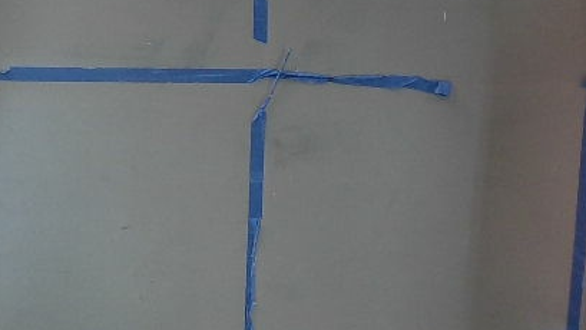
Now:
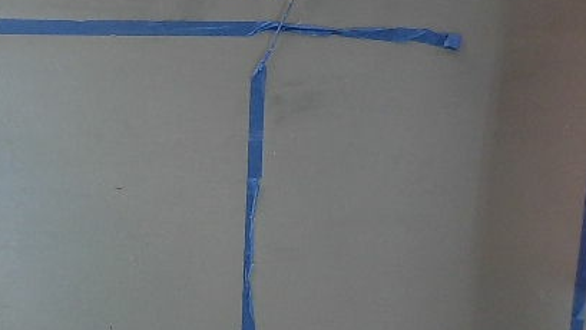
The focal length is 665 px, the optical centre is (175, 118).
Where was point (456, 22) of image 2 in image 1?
[446, 70]
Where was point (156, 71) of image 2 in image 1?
[162, 115]
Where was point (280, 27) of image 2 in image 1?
[279, 75]
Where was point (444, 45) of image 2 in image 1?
[435, 91]
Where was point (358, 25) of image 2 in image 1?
[353, 72]
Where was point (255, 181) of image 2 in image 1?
[256, 221]
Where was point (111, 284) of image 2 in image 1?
[117, 321]
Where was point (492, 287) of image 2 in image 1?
[486, 325]
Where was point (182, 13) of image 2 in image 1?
[186, 61]
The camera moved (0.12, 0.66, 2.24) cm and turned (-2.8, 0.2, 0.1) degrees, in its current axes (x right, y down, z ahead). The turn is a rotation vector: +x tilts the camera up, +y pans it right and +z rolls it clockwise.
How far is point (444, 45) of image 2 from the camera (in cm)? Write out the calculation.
Same point in image 1: (435, 91)
Lens distortion: small
Corrected for the turn = (435, 91) rotated by (2.8, -0.2, -0.1) degrees = (433, 58)
Disparity in y = 58 − 45 = 13 px
Pixels from centre = 58 − 118 = -60 px
Depth = (focal length × move down − pixels from centre × move ahead) / disparity = (665 × 0.66 − (-60) × 2.24) / 13 = (438.9 − (-134.4)) / 13 = 573.3 / 13 = 44.1 cm
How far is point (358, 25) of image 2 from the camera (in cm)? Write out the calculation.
Same point in image 1: (353, 72)
Lens distortion: small
Corrected for the turn = (353, 72) rotated by (2.8, -0.2, -0.1) degrees = (351, 39)
Disparity in y = 39 − 25 = 14 px
Pixels from centre = 39 − 118 = -79 px
Depth = (focal length × move down − pixels from centre × move ahead) / disparity = (665 × 0.66 − (-79) × 2.24) / 14 = (438.9 − (-176.96)) / 14 = 615.86 / 14 = 44.0 cm
